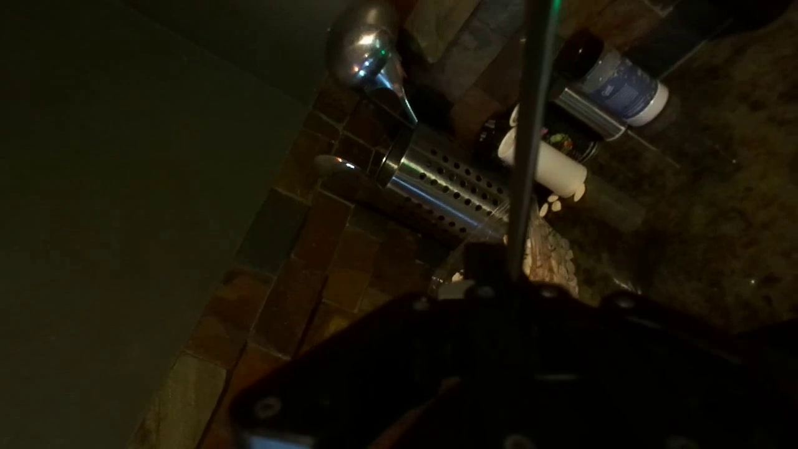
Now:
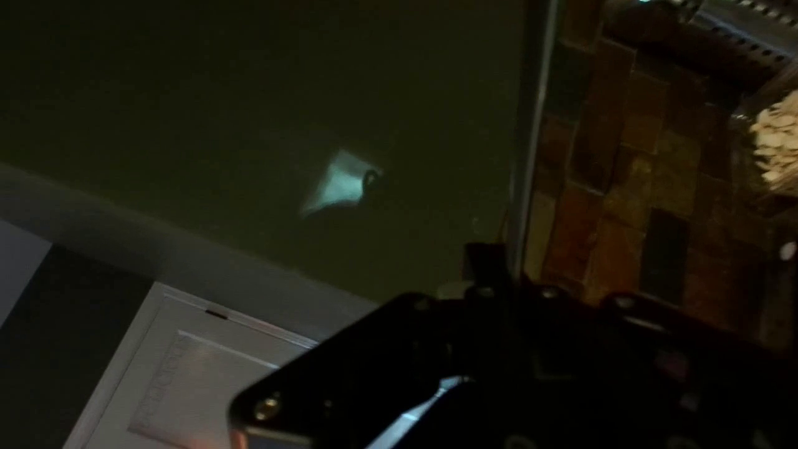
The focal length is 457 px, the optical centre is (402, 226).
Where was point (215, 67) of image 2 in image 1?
out of view
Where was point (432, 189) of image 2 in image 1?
[62, 357]
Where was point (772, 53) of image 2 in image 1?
[456, 225]
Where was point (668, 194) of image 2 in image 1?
hidden
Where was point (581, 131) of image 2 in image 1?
[279, 286]
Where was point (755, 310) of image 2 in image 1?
out of view
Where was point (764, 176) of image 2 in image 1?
hidden
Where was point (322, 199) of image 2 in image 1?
out of view
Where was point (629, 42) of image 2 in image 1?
[345, 197]
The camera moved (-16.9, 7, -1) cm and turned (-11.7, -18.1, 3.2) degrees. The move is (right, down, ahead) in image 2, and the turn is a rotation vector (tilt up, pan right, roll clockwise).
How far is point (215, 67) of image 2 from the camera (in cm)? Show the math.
Same point in image 1: out of view, so can't triangulate
Estimated depth ≈ 45.8 cm
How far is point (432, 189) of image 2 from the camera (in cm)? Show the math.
Same point in image 1: (62, 357)
Lens distortion: small
Corrected for the turn = (62, 357) rotated by (11.7, 18.1, -3.2) degrees = (260, 259)
Parallax in x = 260 − 432 = -172 px
Pixels from centre = 260 − 402 = -142 px
Depth = (focal length × move right − pixels from centre × move ahead) / parallax = (457 × (-16.9) − (-142) × (-1)) / (-172) = (-7723.3 − 142) / (-172) = -7865.3 / (-172) = 45.7 cm
